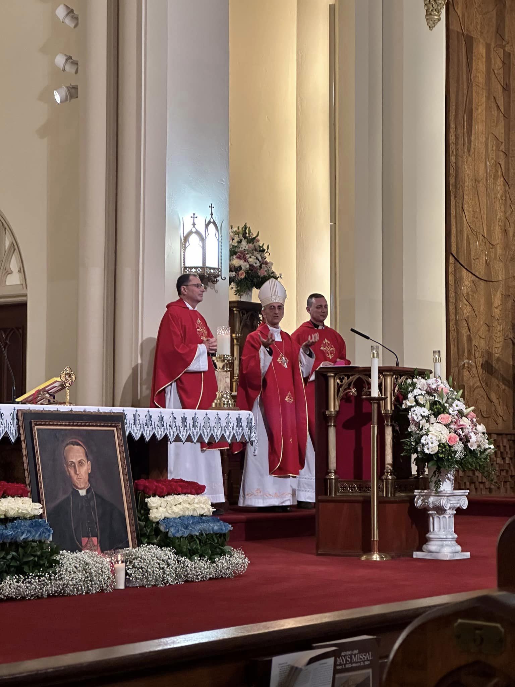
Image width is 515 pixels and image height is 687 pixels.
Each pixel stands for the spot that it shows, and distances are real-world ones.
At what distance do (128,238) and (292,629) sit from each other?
222 inches

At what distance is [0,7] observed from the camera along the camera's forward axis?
9.44 m

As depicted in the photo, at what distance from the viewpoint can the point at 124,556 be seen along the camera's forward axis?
17.4 ft

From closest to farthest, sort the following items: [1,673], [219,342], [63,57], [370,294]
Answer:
1. [1,673]
2. [219,342]
3. [63,57]
4. [370,294]

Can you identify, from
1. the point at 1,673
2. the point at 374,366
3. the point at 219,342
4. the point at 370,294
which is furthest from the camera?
the point at 370,294

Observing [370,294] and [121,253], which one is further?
[370,294]

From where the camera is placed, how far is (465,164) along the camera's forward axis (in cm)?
1170

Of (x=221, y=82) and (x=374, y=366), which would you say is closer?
(x=374, y=366)

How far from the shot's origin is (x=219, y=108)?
355 inches

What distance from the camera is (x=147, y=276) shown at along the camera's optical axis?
8.27 m

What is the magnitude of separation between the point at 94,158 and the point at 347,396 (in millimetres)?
3313

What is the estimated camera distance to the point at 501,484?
10.7 meters

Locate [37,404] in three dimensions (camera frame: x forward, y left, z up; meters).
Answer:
(6.09, 1.33, -0.36)

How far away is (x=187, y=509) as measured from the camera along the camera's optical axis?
5.61m

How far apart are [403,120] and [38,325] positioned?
459 centimetres

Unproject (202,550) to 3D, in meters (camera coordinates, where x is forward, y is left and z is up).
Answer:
(5.45, 0.30, -1.12)

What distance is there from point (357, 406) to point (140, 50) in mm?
3828

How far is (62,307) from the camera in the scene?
347 inches

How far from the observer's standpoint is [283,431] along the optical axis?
813 centimetres

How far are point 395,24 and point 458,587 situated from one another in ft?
25.3

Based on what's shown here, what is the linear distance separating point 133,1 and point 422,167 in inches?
154

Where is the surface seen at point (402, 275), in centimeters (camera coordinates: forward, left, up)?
(1073, -154, 72)

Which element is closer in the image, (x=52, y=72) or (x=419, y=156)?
(x=52, y=72)
